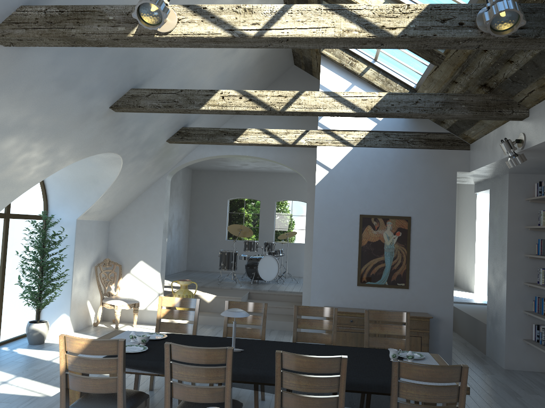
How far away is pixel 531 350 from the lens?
21.6 feet

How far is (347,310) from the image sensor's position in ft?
21.8

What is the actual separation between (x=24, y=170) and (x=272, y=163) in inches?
277

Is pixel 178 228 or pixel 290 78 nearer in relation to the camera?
pixel 290 78

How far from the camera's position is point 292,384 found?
3.06 meters

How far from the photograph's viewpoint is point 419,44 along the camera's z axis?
321 cm

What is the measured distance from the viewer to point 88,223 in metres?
7.90

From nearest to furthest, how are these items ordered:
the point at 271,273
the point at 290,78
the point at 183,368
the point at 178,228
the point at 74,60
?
1. the point at 183,368
2. the point at 74,60
3. the point at 290,78
4. the point at 271,273
5. the point at 178,228

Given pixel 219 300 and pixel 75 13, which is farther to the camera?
pixel 219 300

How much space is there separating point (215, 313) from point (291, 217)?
5.17 metres

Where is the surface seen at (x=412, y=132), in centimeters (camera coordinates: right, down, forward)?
(207, -107, 698)

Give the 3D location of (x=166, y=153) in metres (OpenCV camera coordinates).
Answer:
(-1.75, -0.84, 7.81)

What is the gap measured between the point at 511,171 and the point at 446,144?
0.94 m

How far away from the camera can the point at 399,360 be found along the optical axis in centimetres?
299

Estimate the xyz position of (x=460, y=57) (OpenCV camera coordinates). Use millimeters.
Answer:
(1905, -1485, 4779)

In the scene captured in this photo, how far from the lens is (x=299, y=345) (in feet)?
14.3

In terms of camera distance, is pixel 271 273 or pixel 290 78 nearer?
pixel 290 78

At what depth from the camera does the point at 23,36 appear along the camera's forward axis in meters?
3.40

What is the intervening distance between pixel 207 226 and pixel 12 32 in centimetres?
1051

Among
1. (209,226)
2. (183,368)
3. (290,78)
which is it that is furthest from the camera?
(209,226)

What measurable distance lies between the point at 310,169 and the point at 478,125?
120 inches

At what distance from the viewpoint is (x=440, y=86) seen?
5.67 meters

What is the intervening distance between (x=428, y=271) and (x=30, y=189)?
19.8 ft
